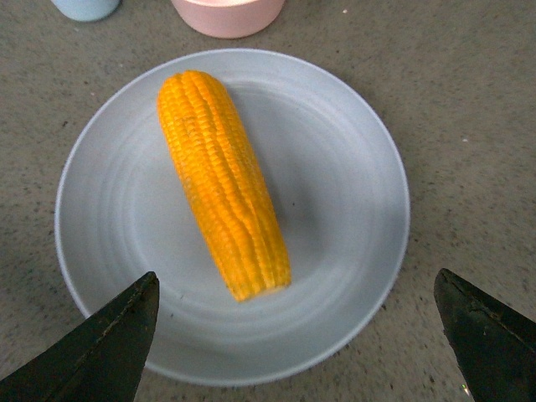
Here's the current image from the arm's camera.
A gripper closing on the corn seen at 213,157 needs an opening of about 0.047 meters.
The 3D distance between the corn seen at 213,157 and the plate seen at 330,161 comes to 0.090 meters.
The distance between the camera and the corn seen at 213,157 comes out to 0.194 meters.
The plate seen at 330,161 is at a depth of 0.241 meters.
